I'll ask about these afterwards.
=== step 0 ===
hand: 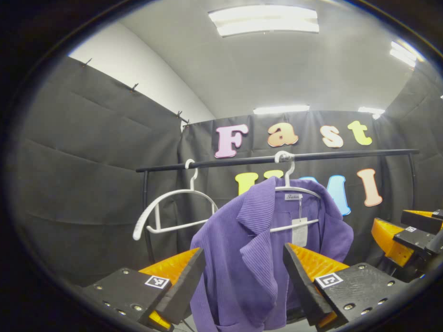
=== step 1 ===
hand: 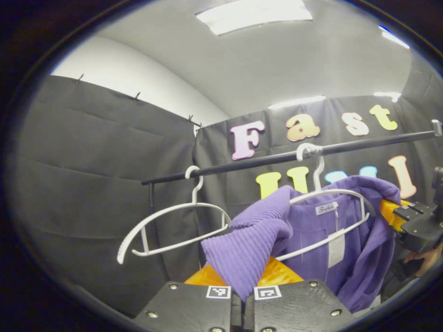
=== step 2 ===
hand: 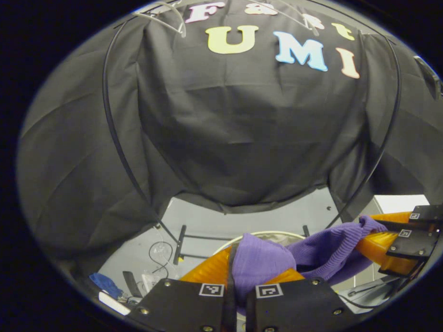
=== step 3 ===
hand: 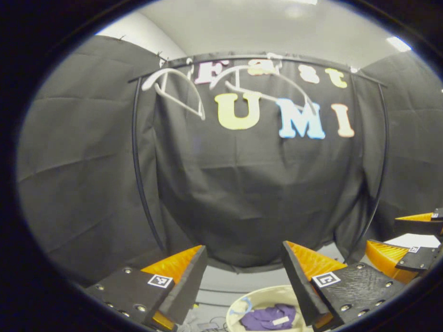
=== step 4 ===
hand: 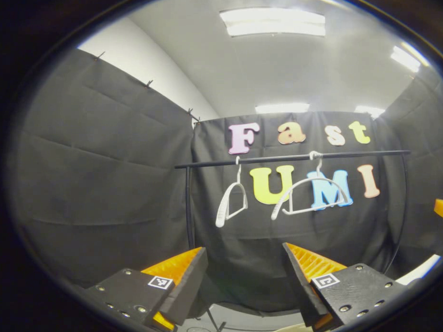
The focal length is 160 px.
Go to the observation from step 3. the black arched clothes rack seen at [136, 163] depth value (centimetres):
45.1
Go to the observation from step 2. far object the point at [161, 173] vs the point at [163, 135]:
point at [161, 173]
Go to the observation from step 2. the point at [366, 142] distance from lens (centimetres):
61.3
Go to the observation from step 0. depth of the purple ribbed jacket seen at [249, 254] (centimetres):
19.8
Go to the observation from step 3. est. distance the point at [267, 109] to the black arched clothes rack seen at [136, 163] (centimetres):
86.4
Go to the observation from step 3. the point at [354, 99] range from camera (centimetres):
72.0
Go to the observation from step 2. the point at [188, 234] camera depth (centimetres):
106.4
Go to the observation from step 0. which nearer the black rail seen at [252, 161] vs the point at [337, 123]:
black rail seen at [252, 161]
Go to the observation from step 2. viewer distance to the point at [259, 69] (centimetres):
63.5
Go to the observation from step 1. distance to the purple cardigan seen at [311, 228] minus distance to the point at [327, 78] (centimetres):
-146.6
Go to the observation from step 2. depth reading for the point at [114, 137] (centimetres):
38.7
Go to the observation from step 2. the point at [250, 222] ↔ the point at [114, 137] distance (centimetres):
107.6
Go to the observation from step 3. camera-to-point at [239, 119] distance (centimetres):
97.4
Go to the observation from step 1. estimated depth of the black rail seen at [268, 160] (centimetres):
27.9
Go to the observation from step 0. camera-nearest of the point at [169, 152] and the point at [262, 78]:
point at [169, 152]
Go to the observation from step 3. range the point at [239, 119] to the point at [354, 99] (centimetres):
94.3
